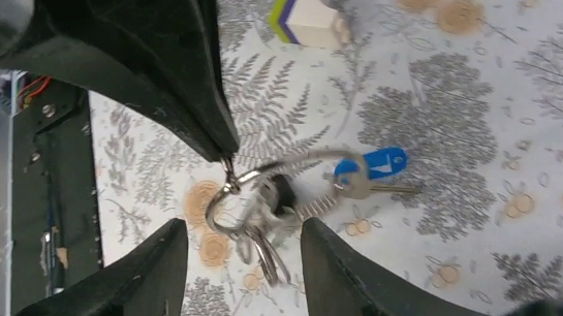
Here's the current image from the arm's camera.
Input: If the blue key seen at (x=385, y=161) had to be moved to sit on the centre marker, should it go right or left?
(A) right (B) left
Output: (B) left
Input: From the wrist camera's view, if the gripper slides right, is it moving toward or away from the small silver key seen at (x=355, y=187)?
(A) away from (B) toward
Output: (B) toward
Input: If an object at the centre and the blue key seen at (x=385, y=161) were listed from right to left, would the blue key seen at (x=385, y=161) be listed after or before the centre object?
(A) after (B) before
Output: (B) before
